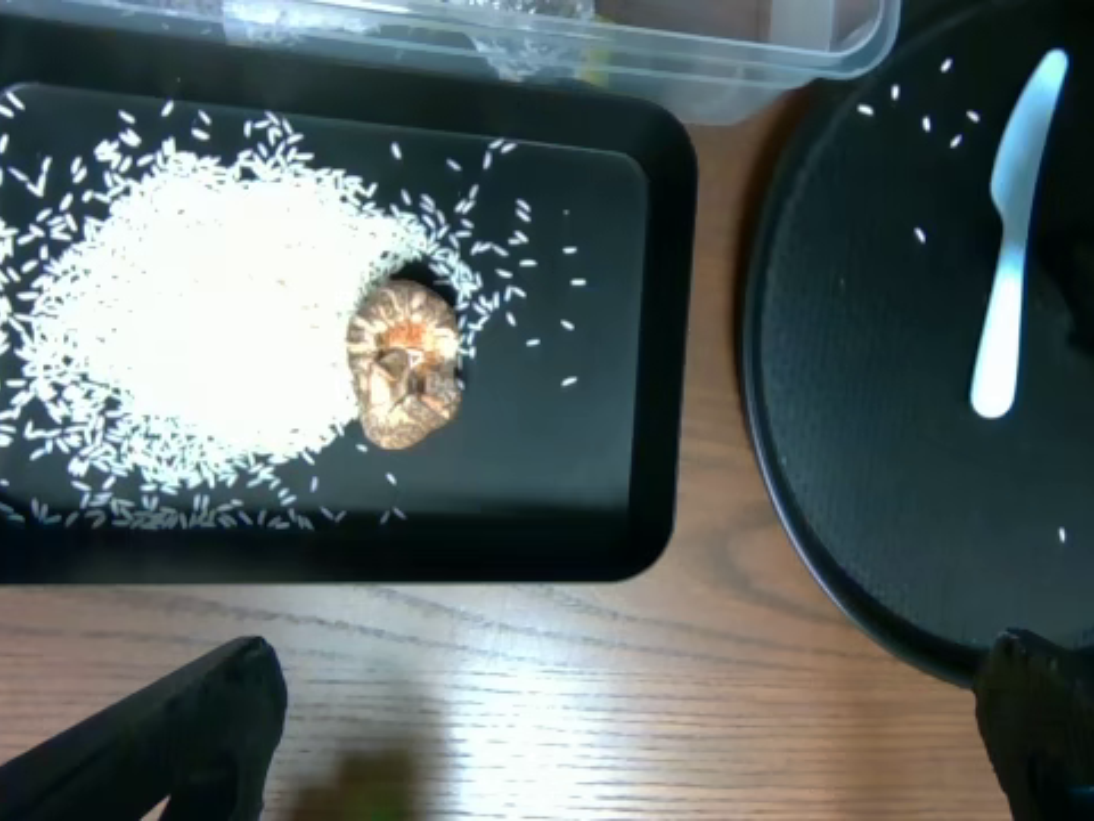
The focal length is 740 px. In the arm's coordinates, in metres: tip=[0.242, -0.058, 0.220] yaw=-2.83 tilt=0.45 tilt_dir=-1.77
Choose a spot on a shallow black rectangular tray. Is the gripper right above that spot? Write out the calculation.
Shallow black rectangular tray: at (543, 489)
Where the gripper would land: (507, 452)
Offset right in the image ≈ 0.015 m
Offset up in the image ≈ -0.016 m
Image right, in the arm's axes = (cos(yaw), sin(yaw)) = (cos(-2.83), sin(-2.83)) = (-0.952, -0.307)
Image up, in the arm's axes = (-sin(yaw), cos(yaw)) = (0.307, -0.952)
Move = offset right × image right + offset up × image up = 0.015 × (-0.952, -0.307) + (-0.016) × (0.307, -0.952) = (-0.019, 0.011) m
Target = tip + move = (0.242, -0.058) + (-0.019, 0.011) = (0.223, -0.047) m
Distance to move = √((-0.019)² + 0.011²) = 0.022 m
Lined up (within 0.02 m)? 0.022 ≥ 0.02, so no
